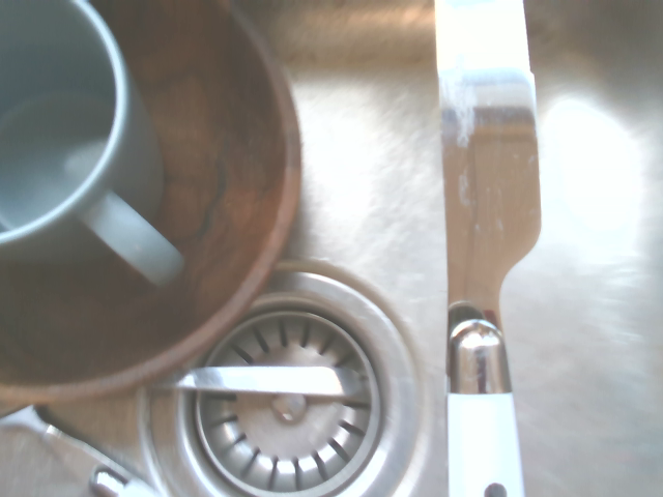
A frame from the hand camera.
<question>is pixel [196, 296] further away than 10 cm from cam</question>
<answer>yes</answer>
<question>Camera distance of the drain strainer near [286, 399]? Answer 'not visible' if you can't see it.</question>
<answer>approximately 26.6 cm</answer>
